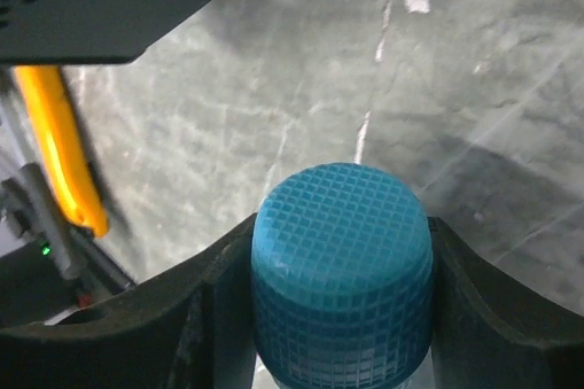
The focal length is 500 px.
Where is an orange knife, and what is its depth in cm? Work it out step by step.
Location: (68, 148)
Opposite edges: (41, 157), (81, 144)
Apparent span = √((81 − 41)² + (157 − 144)²) = 42 px
Physical span ≈ 2.4 cm
Depth = focal length × physical span ÷ apparent span = 500 × 2.4 ÷ 42 = 28.6 cm
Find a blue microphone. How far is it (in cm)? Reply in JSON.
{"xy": [342, 281], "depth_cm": 10.3}
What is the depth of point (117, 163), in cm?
28.4
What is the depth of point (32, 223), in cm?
40.8
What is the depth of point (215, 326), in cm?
8.9
